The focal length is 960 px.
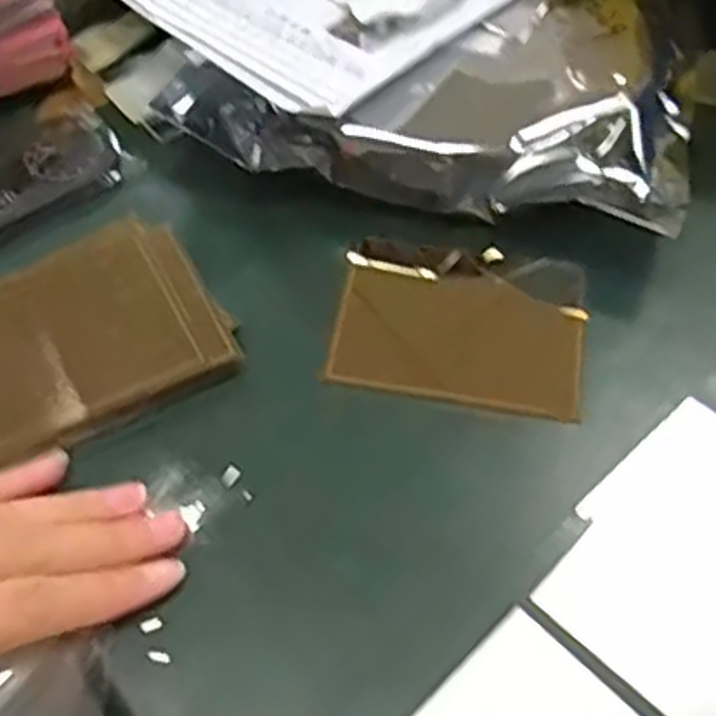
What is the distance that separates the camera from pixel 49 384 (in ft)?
1.17

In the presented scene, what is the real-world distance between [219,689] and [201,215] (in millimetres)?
205

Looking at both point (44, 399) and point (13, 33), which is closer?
point (44, 399)

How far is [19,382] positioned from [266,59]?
0.570ft

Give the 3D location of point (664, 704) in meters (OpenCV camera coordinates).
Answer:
(0.107, 0.120, 0.348)

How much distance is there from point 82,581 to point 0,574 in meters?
0.03

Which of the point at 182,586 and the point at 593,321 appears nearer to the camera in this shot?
the point at 182,586

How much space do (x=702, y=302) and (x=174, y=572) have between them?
246 millimetres

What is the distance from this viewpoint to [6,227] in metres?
0.41

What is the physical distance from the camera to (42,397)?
13.87 inches

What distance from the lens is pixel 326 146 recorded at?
41.4 centimetres

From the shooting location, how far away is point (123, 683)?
0.30 metres

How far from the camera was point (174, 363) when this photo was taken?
0.36 m

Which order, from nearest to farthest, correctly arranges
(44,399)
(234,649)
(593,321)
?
(234,649) < (44,399) < (593,321)

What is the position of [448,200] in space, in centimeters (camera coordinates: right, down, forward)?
(3.9, -6.9, 42.0)

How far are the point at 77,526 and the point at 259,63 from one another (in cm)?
21.5

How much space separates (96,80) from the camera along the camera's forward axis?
0.47 meters

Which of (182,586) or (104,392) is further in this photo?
(104,392)

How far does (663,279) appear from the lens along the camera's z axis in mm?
417

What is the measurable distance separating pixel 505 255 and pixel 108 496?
0.662 feet

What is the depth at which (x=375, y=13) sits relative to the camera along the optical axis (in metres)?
0.42

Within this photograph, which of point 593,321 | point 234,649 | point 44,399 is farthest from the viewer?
point 593,321

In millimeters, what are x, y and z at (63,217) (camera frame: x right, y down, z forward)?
(-128, -61, 412)
